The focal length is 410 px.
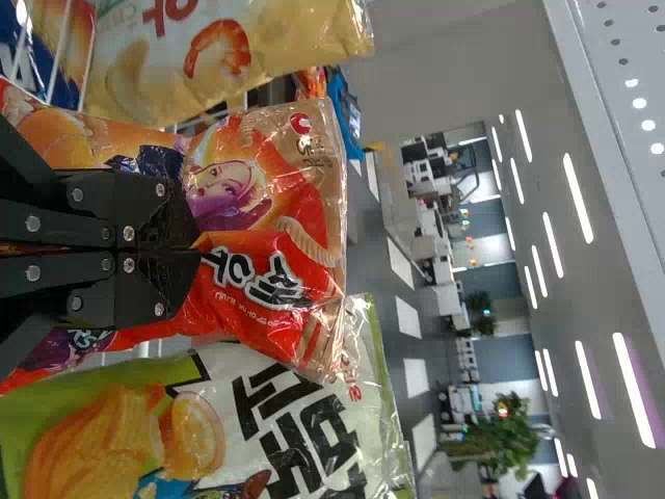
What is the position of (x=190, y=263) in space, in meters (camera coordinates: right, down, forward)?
(-0.059, 0.007, 0.166)

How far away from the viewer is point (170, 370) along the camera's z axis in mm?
240

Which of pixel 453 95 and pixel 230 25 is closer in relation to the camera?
pixel 230 25

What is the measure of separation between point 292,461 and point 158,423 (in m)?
0.076

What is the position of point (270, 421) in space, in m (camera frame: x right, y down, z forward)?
(-0.037, 0.099, 0.230)

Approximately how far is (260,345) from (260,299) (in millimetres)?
21

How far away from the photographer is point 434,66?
1.745m

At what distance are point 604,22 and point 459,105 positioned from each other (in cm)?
187.5

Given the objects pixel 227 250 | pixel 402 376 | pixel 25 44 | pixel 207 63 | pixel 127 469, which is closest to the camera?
pixel 227 250

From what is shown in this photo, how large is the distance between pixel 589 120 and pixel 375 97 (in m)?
1.783

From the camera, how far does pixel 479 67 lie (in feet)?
5.788

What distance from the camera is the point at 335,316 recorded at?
0.197 meters

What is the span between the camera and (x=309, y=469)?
223 millimetres

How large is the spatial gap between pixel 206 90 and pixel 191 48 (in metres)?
0.027

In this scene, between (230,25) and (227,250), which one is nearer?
(227,250)

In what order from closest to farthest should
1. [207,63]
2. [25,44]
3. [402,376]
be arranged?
[207,63], [25,44], [402,376]

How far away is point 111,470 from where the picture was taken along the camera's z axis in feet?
0.688

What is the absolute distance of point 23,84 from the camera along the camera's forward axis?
30.4cm

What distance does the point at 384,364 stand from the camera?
268 millimetres

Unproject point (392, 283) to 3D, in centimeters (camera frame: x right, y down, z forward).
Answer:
(74.2, 48.9, 553.4)

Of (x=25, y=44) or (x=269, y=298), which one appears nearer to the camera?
(x=269, y=298)

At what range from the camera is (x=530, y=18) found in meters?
1.535

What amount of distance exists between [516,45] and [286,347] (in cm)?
186.8
